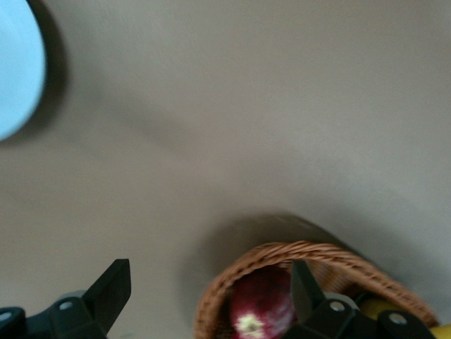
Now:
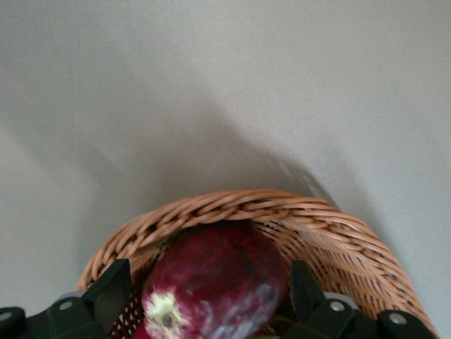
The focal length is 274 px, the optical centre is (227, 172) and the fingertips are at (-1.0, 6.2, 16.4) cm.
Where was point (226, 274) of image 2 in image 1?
[272, 295]
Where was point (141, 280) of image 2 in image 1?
[223, 311]
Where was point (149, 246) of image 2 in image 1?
[223, 294]
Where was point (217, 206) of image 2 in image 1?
[250, 263]
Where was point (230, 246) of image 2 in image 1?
[267, 281]
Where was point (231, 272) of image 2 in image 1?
[274, 294]
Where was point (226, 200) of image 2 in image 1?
[254, 259]
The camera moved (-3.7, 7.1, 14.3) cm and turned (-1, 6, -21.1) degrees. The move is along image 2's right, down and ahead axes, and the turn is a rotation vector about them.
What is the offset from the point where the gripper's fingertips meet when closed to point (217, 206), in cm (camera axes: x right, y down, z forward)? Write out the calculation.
Match in image 1: (250, 263)
Lens distortion: small
Corrected for the turn = (250, 263) rotated by (1, -6, 21.1) degrees = (189, 255)
Disparity in y = 255 - 206 = 49 px
Pixels from centre = 255 - 172 = 83 px
Depth = (focal length · move down - pixels from centre · move ahead) / disparity = (274 · 7.1 - 83 · 14.3) / 49 = (1945.4 - 1186.9) / 49 = 758.5 / 49 = 15.5 cm
Right of the camera = (x - centre x) · depth / focal length = (217 - 227) · 15.5 / 274 = -0.6 cm
Down from the camera = (y - centre y) · depth / focal length = (206 - 172) · 15.5 / 274 = 1.9 cm
Offset = (right, down, depth) - fingertips = (-0.6, 1.9, 15.5) - (-1.0, 6.2, 16.4) = (0.4, -4.3, -0.9) cm
Between the fingers? no
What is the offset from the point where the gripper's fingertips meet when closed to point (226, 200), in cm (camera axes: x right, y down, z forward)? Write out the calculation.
Match in image 1: (254, 259)
Lens distortion: small
Corrected for the turn = (254, 259) rotated by (1, -6, 21.1) degrees = (194, 253)
Disparity in y = 253 - 200 = 53 px
Pixels from centre = 253 - 172 = 81 px
Depth = (focal length · move down - pixels from centre · move ahead) / disparity = (274 · 7.1 - 81 · 14.3) / 53 = (1945.4 - 1158.3) / 53 = 787.1 / 53 = 14.9 cm
Right of the camera = (x - centre x) · depth / focal length = (226 - 227) · 14.9 / 274 = -0.1 cm
Down from the camera = (y - centre y) · depth / focal length = (200 - 172) · 14.9 / 274 = 1.5 cm
Offset = (right, down, depth) - fingertips = (-0.1, 1.5, 14.9) - (-1.0, 6.2, 16.4) = (0.9, -4.7, -1.5) cm
Between the fingers? no
